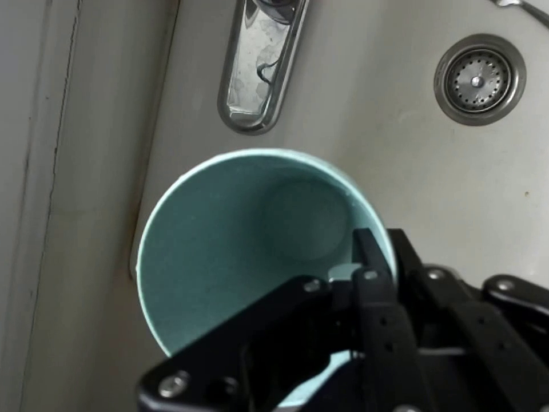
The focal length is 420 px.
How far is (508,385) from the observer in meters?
0.073

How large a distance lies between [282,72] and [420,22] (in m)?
0.265

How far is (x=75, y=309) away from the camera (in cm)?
39.8

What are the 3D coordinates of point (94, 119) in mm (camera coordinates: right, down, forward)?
(-141, -68, 342)

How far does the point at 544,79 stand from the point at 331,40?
27.6 cm

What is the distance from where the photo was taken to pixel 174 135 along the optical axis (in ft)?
1.319

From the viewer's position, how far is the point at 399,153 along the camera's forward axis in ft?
1.848

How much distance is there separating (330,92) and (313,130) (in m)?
0.054

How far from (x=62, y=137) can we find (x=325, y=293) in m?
0.286

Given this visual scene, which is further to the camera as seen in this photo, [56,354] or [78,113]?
[56,354]

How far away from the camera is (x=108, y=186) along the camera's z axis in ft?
1.236

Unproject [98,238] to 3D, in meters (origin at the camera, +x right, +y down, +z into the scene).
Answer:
(-0.157, 0.029, 0.387)

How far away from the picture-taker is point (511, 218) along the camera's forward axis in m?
0.550

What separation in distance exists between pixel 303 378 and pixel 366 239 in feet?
0.192

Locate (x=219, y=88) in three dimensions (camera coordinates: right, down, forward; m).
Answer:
(-0.048, -0.105, 0.380)

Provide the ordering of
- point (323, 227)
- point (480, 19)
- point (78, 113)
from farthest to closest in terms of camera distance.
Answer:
point (480, 19) → point (78, 113) → point (323, 227)

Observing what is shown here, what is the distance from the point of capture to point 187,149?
403 mm

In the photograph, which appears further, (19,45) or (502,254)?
(502,254)

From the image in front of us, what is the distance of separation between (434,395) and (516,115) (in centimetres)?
55.6

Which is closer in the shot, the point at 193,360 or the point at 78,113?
the point at 193,360

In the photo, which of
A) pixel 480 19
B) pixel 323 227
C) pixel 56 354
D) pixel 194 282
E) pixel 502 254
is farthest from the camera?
pixel 502 254

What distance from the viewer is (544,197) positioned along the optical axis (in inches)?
21.21

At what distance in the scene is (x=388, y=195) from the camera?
573 mm
